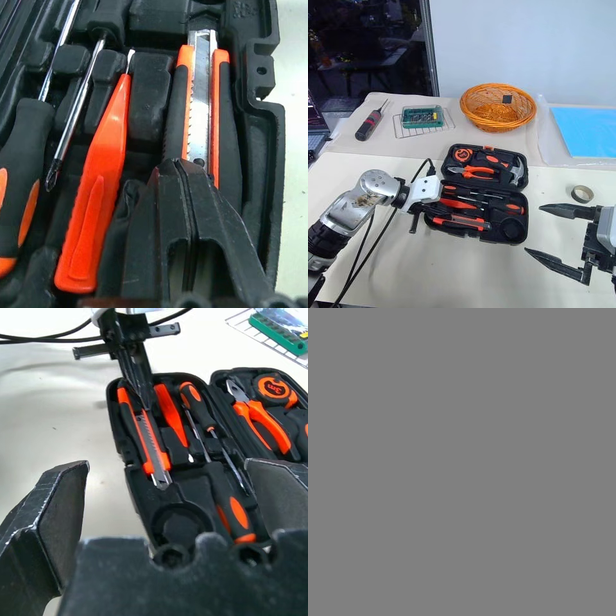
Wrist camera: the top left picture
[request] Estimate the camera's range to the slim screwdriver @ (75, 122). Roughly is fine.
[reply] About 13 cm
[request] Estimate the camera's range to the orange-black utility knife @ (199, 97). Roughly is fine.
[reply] About 13 cm
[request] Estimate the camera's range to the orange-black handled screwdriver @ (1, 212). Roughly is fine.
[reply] About 10 cm
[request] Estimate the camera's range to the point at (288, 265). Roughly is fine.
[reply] About 12 cm
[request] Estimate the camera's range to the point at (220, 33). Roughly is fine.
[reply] About 15 cm
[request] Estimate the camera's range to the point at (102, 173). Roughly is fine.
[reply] About 11 cm
